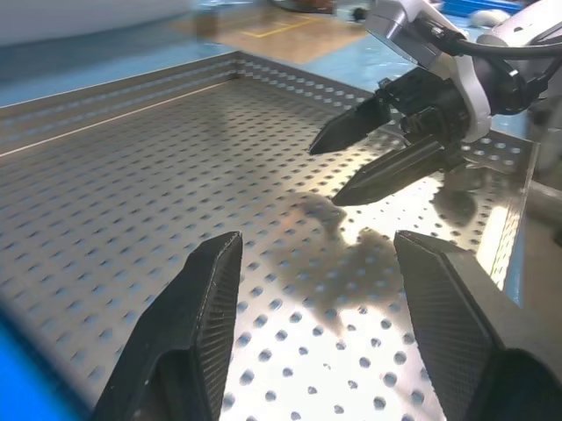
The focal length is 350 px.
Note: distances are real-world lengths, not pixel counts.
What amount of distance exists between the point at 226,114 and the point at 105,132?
135mm

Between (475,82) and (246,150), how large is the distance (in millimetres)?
210

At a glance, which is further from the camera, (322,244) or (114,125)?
(114,125)

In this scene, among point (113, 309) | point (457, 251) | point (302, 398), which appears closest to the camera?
point (457, 251)

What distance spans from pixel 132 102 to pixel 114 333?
28.9 cm

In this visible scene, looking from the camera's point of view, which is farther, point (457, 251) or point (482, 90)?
point (482, 90)

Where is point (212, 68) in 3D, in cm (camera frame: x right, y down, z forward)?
(-9.5, -19.5, 46.4)

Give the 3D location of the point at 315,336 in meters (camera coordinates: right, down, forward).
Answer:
(0.019, 0.069, 0.190)

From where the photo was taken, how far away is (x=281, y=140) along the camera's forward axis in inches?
14.69

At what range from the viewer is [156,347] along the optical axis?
0.060m

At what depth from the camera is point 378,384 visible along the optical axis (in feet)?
0.559

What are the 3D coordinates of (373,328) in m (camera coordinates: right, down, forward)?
(0.052, 0.067, 0.197)

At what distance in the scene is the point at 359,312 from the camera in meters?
0.208

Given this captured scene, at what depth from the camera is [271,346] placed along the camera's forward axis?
18.4 centimetres

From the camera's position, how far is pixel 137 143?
343mm

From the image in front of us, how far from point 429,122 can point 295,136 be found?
17.3 cm

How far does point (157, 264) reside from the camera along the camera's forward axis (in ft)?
0.744

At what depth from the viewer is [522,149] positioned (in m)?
0.345

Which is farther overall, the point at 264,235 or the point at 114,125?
the point at 114,125

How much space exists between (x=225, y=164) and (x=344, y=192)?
0.133 metres

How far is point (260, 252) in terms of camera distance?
24.1 cm

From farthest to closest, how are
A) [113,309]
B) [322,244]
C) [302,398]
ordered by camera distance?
[322,244] → [113,309] → [302,398]

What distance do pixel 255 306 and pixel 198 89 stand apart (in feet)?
1.145
